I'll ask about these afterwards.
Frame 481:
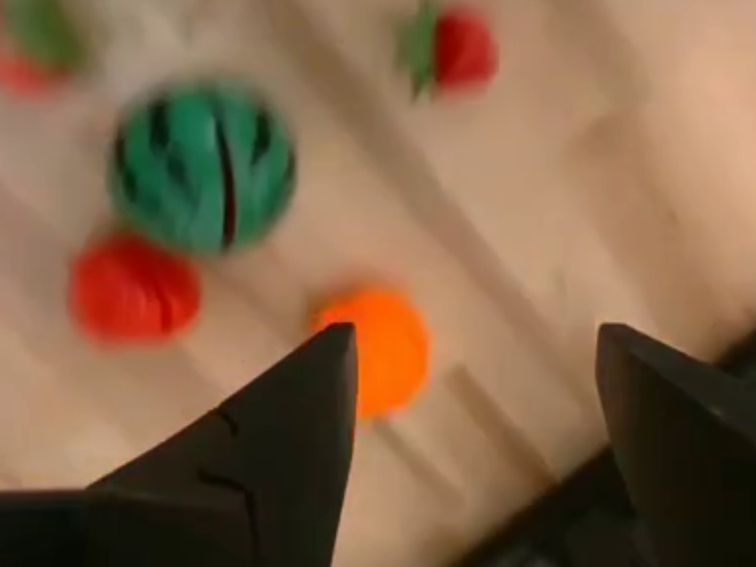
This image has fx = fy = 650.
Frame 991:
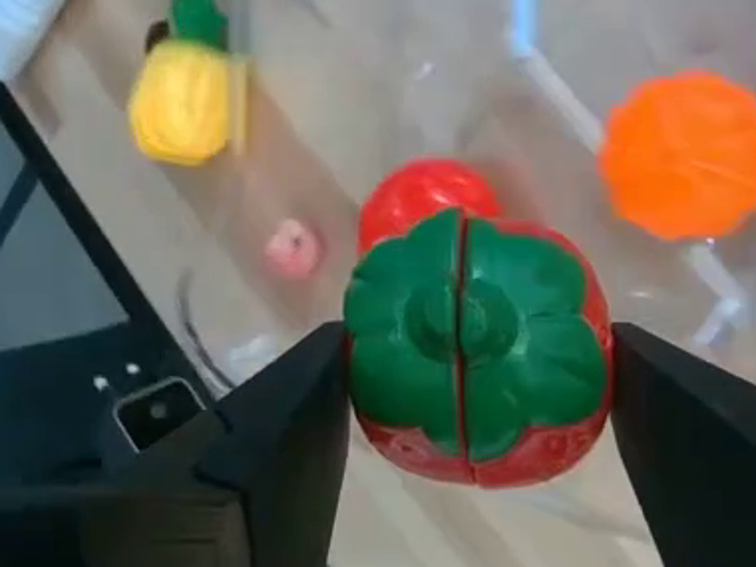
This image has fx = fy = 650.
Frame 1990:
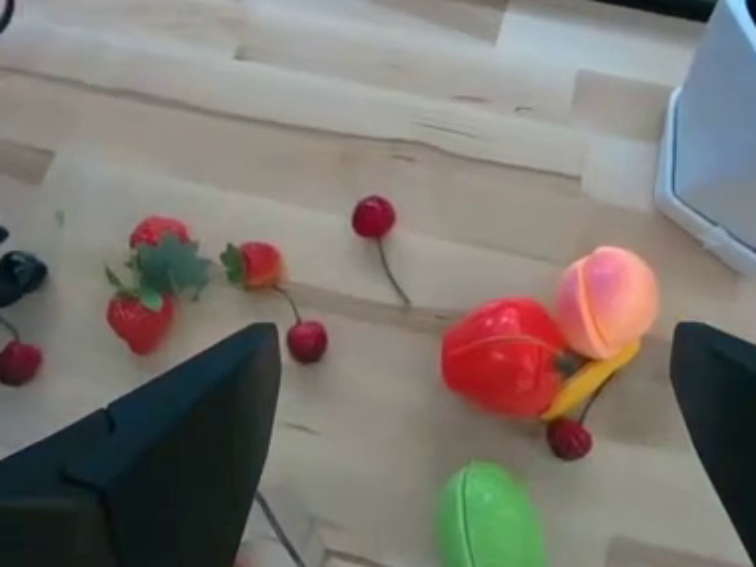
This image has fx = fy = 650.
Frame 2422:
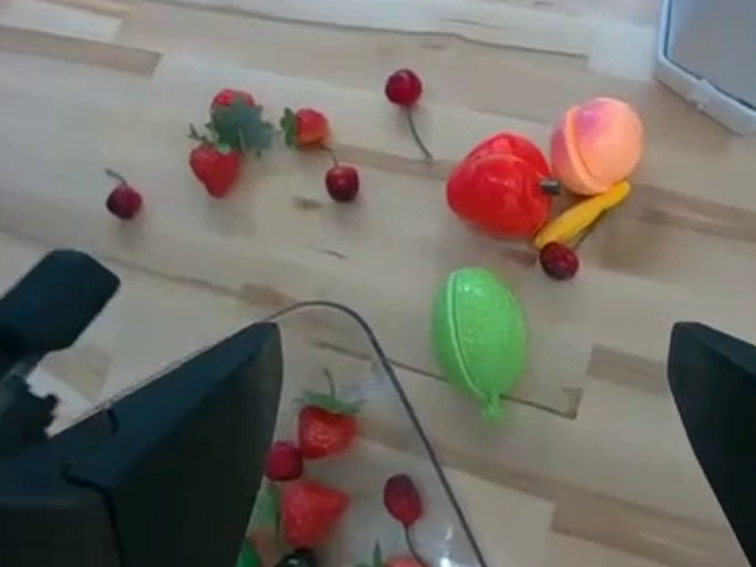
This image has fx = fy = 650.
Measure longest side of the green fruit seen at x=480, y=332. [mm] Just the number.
70

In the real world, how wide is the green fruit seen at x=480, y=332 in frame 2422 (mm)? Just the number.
49

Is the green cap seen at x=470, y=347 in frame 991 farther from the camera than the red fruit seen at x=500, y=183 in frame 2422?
Nope

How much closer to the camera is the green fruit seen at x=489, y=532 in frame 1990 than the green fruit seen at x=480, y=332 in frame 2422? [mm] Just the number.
48

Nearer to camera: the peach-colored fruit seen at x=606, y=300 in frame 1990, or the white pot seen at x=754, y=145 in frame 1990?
white pot

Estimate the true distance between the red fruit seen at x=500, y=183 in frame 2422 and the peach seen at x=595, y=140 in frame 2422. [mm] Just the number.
61

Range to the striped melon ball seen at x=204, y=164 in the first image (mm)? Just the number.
201

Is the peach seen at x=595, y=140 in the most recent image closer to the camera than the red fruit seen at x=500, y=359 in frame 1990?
Nope

